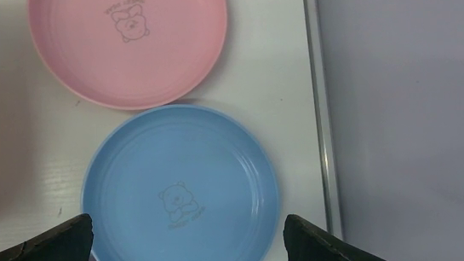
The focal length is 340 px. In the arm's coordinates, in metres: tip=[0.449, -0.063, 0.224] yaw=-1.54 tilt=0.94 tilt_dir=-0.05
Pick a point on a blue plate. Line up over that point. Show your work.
Blue plate: pixel (180, 200)
Going straight down, the gripper lands at: (172, 208)
Gap right in the image ~ 0.009 m
Gap up in the image ~ 0.008 m
Image right, in the arm's axes = (cos(yaw), sin(yaw)) = (cos(-1.54), sin(-1.54)) = (0.031, -1.000)
Image up, in the arm's axes = (-sin(yaw), cos(yaw)) = (1.000, 0.031)
Move = gap right * image right + gap up * image up = 0.009 * (0.031, -1.000) + 0.008 * (1.000, 0.031) = (0.008, -0.009) m
New position = tip + move = (0.449, -0.063) + (0.008, -0.009) = (0.457, -0.072) m
Length of the move = sqrt(0.008**2 + (-0.009)**2) = 0.012 m
Already lined up (within 0.02 m)? 0.012 < 0.02, so yes
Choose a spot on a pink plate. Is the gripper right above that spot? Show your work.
Pink plate: pixel (132, 43)
Going straight down, the gripper lands at: (172, 208)
Gap right in the image ~ -0.044 m
Gap up in the image ~ 0.173 m
Image right, in the arm's axes = (cos(yaw), sin(yaw)) = (cos(-1.54), sin(-1.54)) = (0.031, -1.000)
Image up, in the arm's axes = (-sin(yaw), cos(yaw)) = (1.000, 0.031)
Move = gap right * image right + gap up * image up = -0.044 * (0.031, -1.000) + 0.173 * (1.000, 0.031) = (0.172, 0.049) m
New position = tip + move = (0.449, -0.063) + (0.172, 0.049) = (0.621, -0.014) m
Length of the move = sqrt(0.172**2 + 0.049**2) = 0.179 m
Lined up (within 0.02 m)? 0.179 >= 0.02, so no
